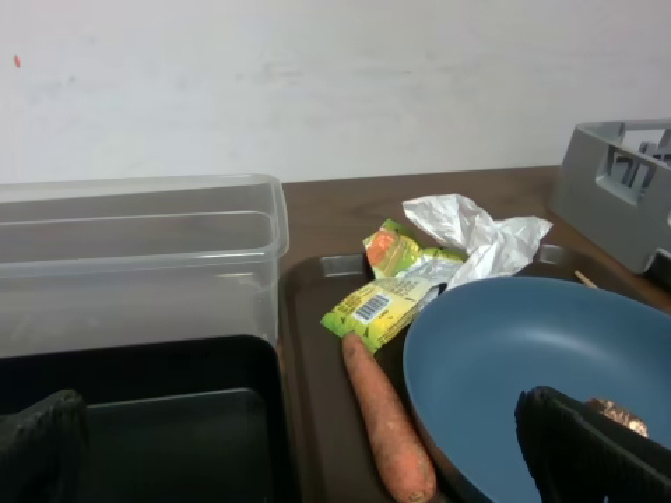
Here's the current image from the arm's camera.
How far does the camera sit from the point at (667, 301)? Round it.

0.42 meters

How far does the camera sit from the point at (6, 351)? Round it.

0.28 meters

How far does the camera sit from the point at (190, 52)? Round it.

0.51 meters

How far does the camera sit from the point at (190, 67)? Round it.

0.52 meters

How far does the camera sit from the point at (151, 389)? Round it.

0.29 meters

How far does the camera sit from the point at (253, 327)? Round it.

0.31 meters

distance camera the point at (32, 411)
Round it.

0.07 meters

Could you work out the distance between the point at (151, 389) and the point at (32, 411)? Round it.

0.24 meters

